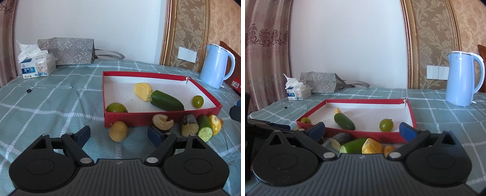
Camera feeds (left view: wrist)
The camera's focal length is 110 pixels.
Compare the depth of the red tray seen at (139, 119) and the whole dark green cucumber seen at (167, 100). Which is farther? The farther one is the whole dark green cucumber.
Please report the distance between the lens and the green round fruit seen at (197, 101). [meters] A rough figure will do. Roughly 0.24 meters.
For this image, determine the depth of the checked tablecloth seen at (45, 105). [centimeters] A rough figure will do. Depth: 22 centimeters.
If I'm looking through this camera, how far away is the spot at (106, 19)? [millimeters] The depth is 620 millimeters.
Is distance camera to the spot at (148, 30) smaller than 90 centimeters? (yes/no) Yes
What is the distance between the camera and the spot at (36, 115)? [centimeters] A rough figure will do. Roughly 19 centimeters from the viewpoint.
